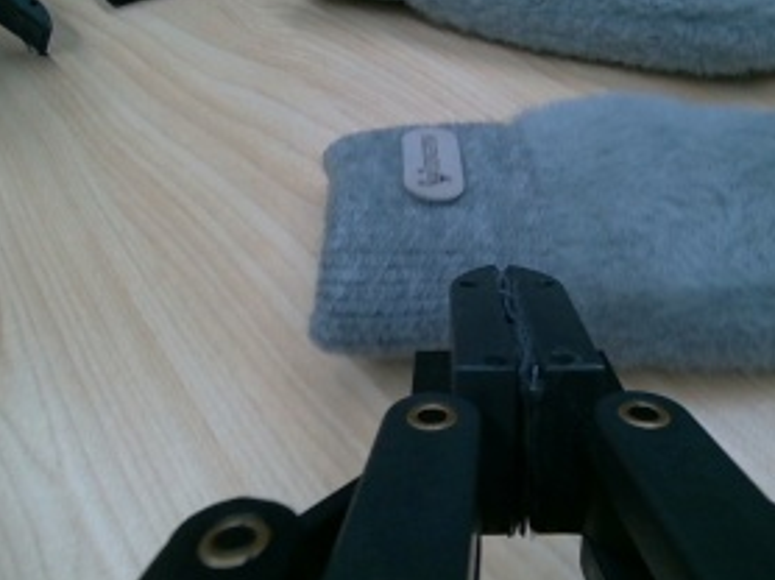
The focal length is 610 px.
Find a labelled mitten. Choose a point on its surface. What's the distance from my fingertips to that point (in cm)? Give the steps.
Where the fingertips would meet: at (498, 308), depth ~ 11.2 cm
Labelled mitten: at (762, 238), depth ~ 15.2 cm
Forward = object depth - fingertip depth = 15.2 - 11.2 = 4.0 cm
Right of the fingertips ~ 7.0 cm
Down from the fingertips ~ -1.5 cm
Distance = sqrt(forward**2 + right**2 + down**2) = sqrt(4.0**2 + 7.0**2 + (-1.5)**2) = 8.2 cm
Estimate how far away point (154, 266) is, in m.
0.197
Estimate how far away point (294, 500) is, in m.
0.154
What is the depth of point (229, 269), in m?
0.195
